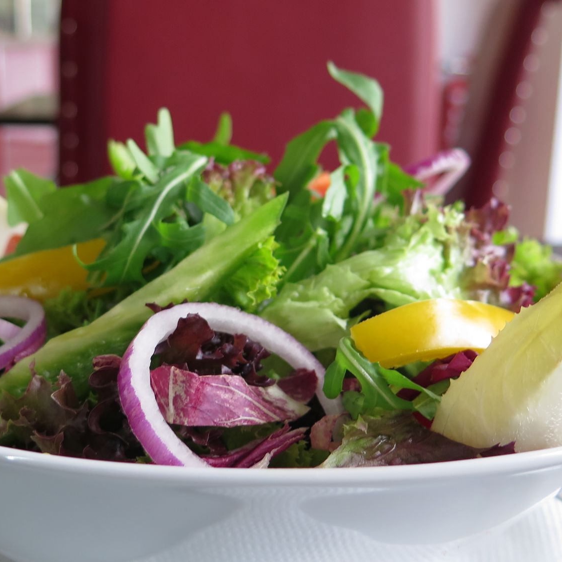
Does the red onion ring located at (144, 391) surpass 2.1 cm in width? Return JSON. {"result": true}
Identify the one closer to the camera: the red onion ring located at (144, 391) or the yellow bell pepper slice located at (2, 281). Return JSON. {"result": "red onion ring"}
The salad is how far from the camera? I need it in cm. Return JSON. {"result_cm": 29.0}
